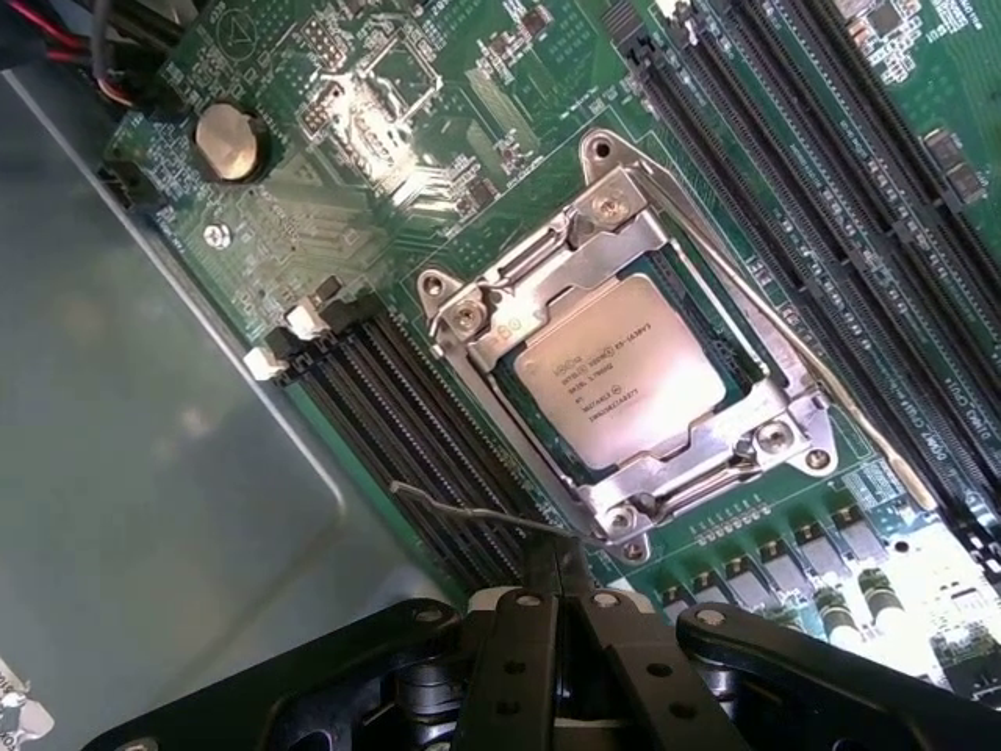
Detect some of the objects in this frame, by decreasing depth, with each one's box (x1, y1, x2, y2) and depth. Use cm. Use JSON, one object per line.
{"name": "silver screw", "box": [203, 224, 233, 250], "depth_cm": 18.2}
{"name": "white plastic part", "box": [244, 346, 288, 382], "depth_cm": 17.0}
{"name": "silver screw", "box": [422, 275, 444, 297], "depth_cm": 17.0}
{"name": "silver screw", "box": [454, 302, 483, 332], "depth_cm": 16.3}
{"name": "white plastic part", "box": [286, 299, 328, 341], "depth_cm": 16.2}
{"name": "cylindrical capacitor", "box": [816, 590, 863, 654], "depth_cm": 16.0}
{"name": "silver screw", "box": [805, 449, 831, 469], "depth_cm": 15.5}
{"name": "metal CPU socket bracket", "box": [416, 130, 837, 563], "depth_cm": 15.2}
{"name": "silver screw", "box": [755, 421, 795, 454], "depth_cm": 15.0}
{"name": "silver screw", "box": [591, 194, 629, 224], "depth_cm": 14.5}
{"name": "black RAM slot", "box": [677, 30, 996, 479], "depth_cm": 13.7}
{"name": "black RAM slot", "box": [610, 3, 970, 502], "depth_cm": 13.7}
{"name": "green motherboard", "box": [106, 0, 1001, 624], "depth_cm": 12.9}
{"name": "black RAM slot", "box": [782, 0, 1001, 332], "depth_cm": 12.5}
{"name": "silver screw", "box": [696, 609, 726, 627], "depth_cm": 10.3}

